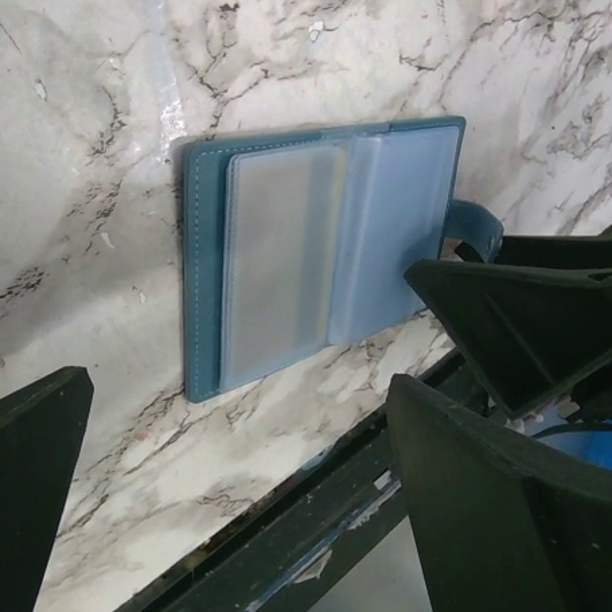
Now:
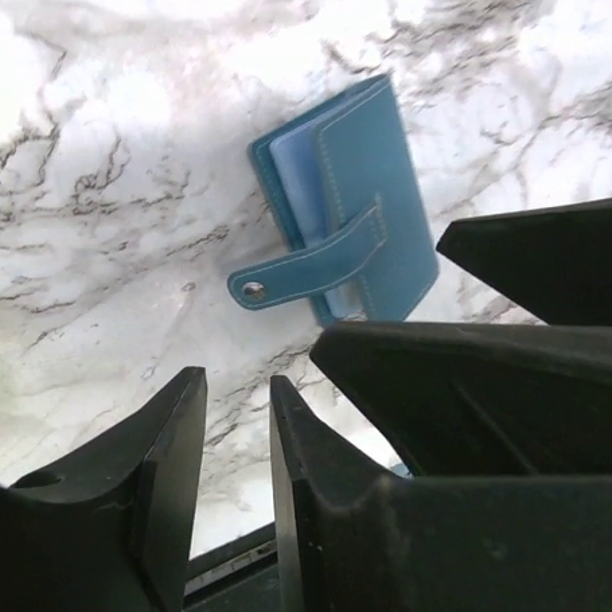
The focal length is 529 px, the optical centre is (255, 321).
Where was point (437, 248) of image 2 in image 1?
moved
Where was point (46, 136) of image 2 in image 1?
out of view
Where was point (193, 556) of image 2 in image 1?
out of view
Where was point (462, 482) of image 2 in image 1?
on the gripper
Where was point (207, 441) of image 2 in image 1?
[72, 526]
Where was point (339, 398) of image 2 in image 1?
[236, 423]
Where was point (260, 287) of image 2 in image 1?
moved
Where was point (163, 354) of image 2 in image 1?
out of view
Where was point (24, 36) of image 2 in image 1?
out of view
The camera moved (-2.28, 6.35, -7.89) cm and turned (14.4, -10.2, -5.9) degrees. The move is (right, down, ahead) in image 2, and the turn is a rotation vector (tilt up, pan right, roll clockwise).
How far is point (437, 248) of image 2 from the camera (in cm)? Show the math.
Same point in image 1: it moved, so can't triangulate
Depth ≈ 20.2 cm
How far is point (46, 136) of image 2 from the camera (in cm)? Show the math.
Same point in image 1: out of view, so can't triangulate
Depth ≈ 20.0 cm
